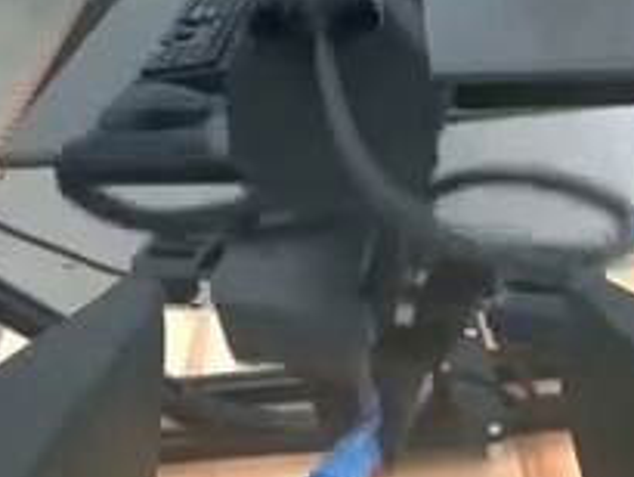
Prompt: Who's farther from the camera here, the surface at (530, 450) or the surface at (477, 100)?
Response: surface at (477, 100)

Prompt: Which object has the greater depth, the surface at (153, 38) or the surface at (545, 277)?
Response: surface at (153, 38)

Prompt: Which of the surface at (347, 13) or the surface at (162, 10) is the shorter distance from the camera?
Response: surface at (347, 13)

